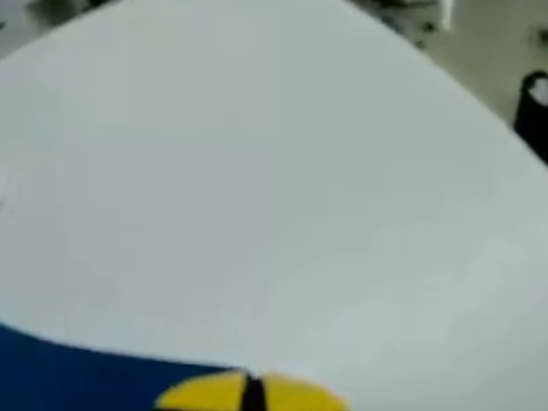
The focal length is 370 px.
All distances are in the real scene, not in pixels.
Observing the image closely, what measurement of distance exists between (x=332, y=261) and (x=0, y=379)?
0.745 feet

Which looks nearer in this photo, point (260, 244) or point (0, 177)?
point (260, 244)

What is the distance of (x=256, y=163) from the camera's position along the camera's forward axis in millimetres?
264

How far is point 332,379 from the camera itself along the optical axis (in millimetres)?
161

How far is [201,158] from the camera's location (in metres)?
0.28

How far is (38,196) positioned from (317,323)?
0.877ft

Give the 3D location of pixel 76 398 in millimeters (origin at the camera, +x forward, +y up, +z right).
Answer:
(161, -109, -108)

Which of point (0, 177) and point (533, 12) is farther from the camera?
point (533, 12)

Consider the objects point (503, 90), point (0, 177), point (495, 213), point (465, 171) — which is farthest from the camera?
point (503, 90)

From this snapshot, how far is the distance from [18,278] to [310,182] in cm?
23.2

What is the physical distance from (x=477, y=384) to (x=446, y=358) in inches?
0.89

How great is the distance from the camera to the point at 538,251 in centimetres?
18.3

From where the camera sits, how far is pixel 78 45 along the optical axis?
0.54 meters

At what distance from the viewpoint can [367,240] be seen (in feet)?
0.69

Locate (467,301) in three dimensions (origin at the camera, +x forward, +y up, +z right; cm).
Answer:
(17.4, -5.2, 10.6)

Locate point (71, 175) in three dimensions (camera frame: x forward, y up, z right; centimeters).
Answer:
(29.2, 2.8, -18.2)

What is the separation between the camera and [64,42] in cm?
57.9

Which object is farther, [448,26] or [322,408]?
[448,26]

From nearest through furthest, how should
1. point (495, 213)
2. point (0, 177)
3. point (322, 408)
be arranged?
point (322, 408) → point (495, 213) → point (0, 177)

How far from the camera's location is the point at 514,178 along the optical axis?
221mm

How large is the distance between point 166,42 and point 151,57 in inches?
1.78

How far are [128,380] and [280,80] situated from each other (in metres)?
0.28

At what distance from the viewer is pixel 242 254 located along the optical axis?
21.5cm
